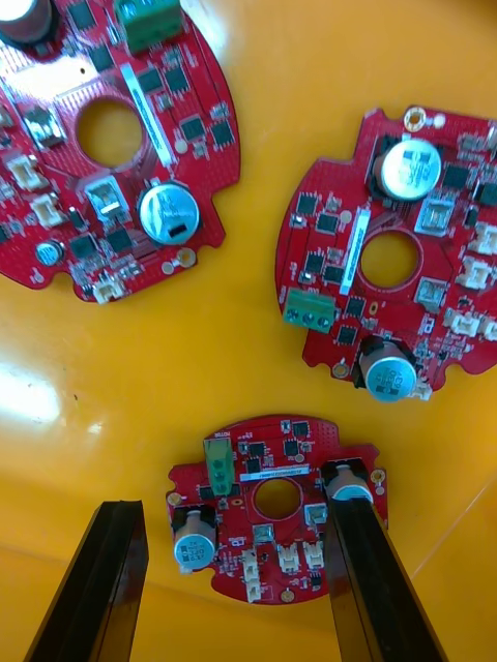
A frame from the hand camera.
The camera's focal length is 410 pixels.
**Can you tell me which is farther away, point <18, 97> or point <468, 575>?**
Point <468, 575>.

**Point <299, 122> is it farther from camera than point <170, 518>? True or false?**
False.

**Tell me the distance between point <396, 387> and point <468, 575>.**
111 mm.

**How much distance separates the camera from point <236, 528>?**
170 mm.

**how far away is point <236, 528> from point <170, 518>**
28 mm.

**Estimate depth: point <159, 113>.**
118 mm.

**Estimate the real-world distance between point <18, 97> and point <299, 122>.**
80 mm.

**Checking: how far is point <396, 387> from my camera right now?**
129 mm.

